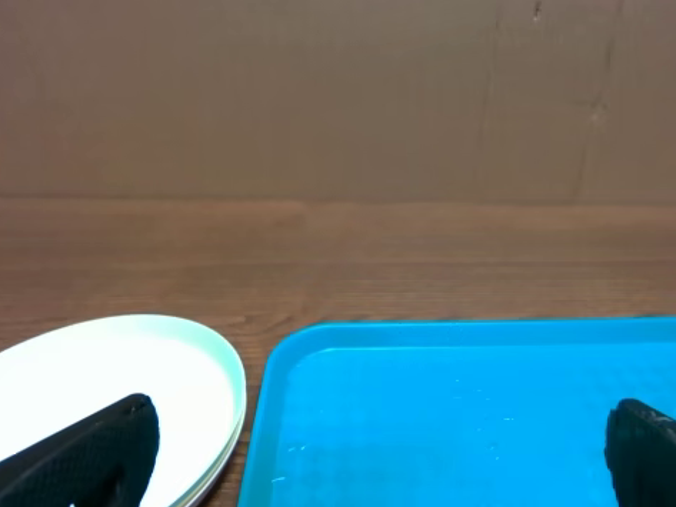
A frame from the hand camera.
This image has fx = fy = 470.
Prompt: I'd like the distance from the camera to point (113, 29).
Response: 521 mm

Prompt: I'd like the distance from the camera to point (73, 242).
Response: 513 mm

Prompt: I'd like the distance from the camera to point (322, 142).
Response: 576 mm

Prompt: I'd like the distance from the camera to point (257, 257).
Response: 482 mm

